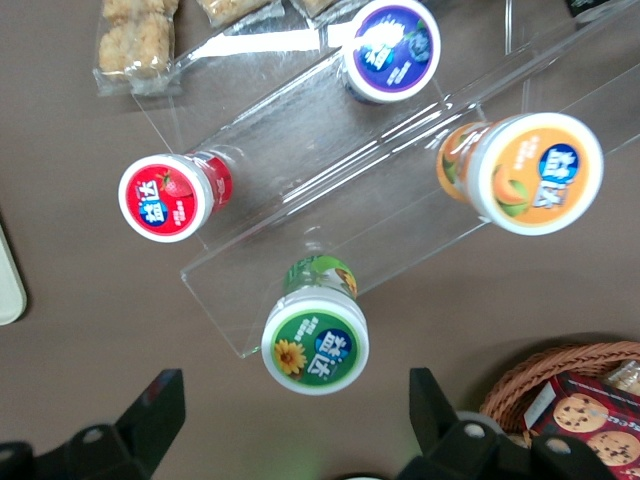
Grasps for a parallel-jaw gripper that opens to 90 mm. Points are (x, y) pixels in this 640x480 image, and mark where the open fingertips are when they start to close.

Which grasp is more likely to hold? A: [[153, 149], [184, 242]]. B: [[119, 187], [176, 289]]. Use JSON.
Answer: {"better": "A", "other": "slips"}

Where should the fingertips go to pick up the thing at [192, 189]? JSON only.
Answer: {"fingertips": [[157, 140], [201, 244]]}

